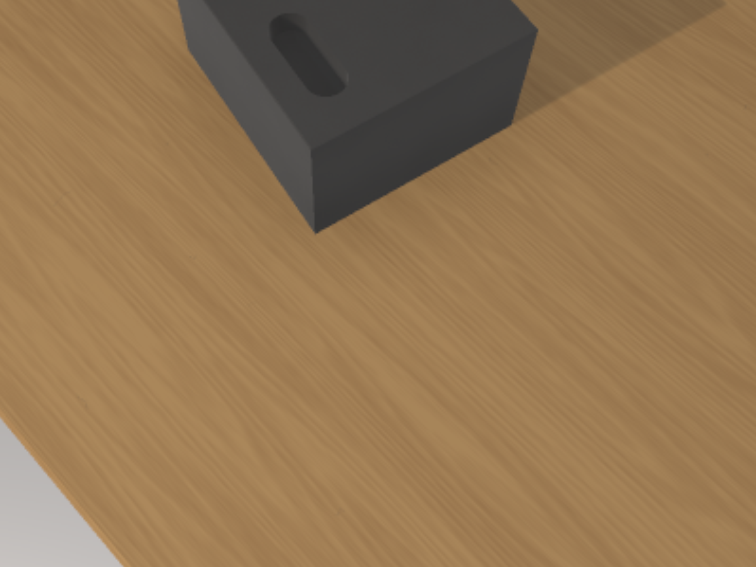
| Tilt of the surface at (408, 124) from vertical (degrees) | 0 |
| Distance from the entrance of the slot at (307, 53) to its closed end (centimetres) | 1 |
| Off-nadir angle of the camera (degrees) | 24 |
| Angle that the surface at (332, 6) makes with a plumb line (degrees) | 90 |
